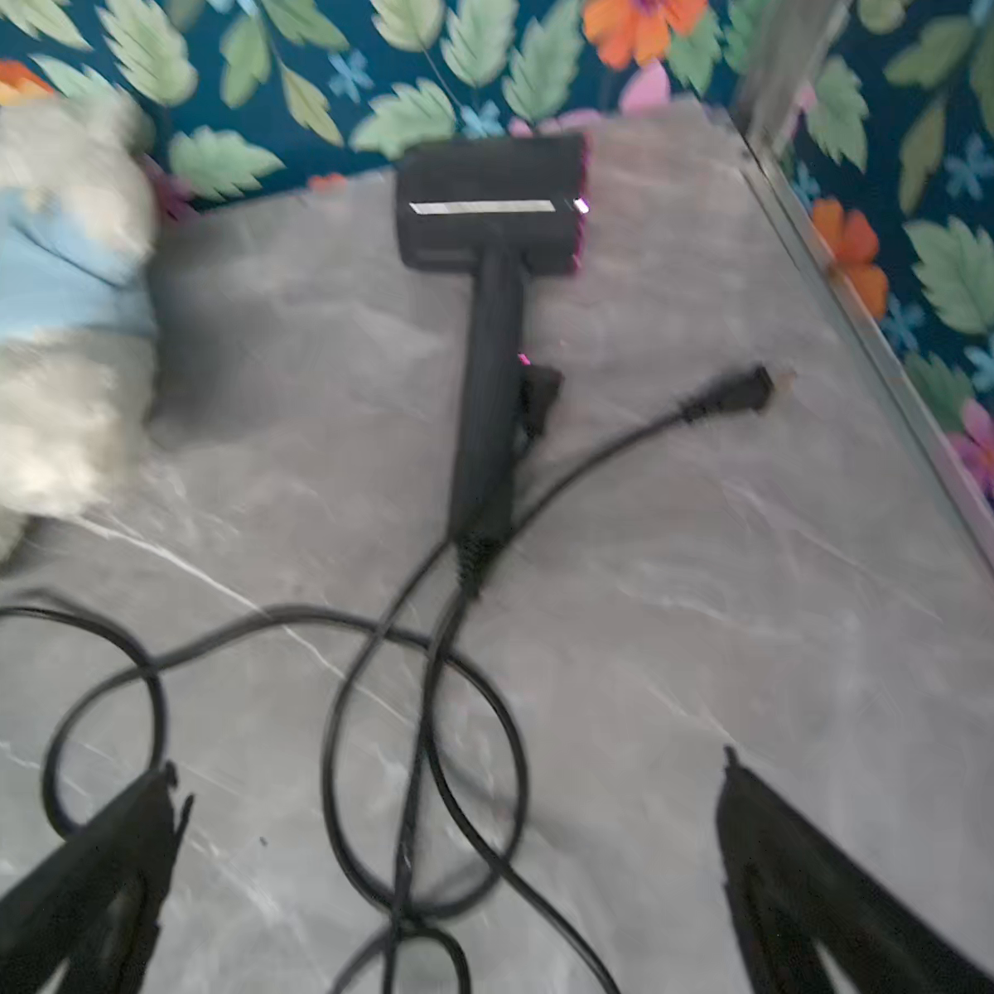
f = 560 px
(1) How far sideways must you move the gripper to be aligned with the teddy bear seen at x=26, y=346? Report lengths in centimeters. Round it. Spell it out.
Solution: Left by twenty centimetres
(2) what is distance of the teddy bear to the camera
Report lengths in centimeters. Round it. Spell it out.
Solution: Twenty-seven centimetres
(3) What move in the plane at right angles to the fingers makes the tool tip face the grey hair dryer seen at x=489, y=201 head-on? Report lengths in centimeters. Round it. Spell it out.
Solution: Right by three centimetres, up by eight centimetres
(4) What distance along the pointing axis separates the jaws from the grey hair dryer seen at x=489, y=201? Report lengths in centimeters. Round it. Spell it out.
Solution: Twenty-eight centimetres
